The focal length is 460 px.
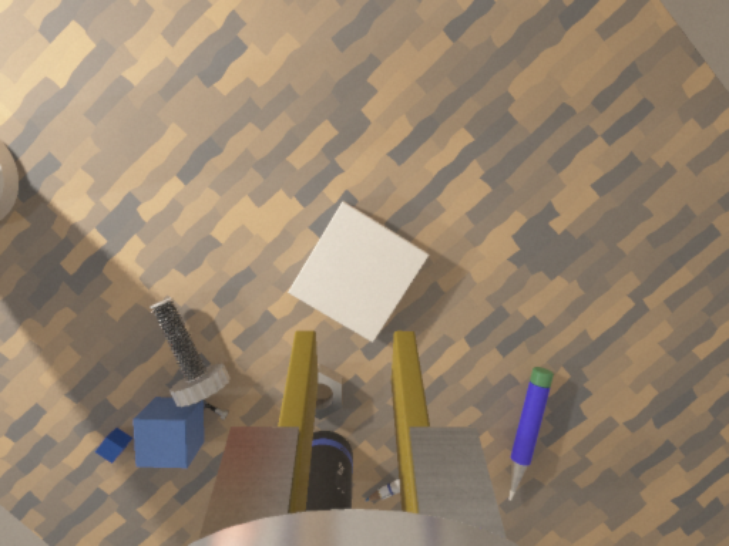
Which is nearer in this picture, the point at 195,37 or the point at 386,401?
the point at 195,37

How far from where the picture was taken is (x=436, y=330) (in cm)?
41.4

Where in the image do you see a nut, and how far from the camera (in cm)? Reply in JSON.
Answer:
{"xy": [329, 403], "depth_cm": 40.9}

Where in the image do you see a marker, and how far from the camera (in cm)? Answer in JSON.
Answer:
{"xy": [530, 424], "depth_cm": 41.1}

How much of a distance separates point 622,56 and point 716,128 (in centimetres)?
10.2

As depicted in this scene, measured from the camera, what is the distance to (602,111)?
383mm

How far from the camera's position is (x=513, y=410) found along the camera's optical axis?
427 millimetres

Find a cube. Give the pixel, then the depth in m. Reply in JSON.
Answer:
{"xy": [114, 445], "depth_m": 0.410}

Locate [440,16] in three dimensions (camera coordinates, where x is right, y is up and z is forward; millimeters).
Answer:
(61, 207, 369)

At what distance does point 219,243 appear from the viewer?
0.399m

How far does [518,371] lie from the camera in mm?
421

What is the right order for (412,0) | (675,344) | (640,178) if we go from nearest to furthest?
(412,0) → (640,178) → (675,344)

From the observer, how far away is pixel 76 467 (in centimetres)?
43.4

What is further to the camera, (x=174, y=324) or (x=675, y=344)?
(x=675, y=344)

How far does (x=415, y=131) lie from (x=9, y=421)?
0.454 meters

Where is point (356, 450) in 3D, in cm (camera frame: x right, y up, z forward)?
(-0.7, -16.7, 43.3)

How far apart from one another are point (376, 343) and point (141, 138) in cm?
26.7

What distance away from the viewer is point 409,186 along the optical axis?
1.286 feet

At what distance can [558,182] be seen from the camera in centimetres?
39.2

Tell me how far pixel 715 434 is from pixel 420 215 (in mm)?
350

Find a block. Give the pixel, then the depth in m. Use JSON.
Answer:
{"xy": [168, 434], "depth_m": 0.382}

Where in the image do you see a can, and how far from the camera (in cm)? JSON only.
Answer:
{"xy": [329, 472], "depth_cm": 36.2}

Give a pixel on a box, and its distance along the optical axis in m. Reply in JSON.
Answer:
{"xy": [358, 272], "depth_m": 0.380}
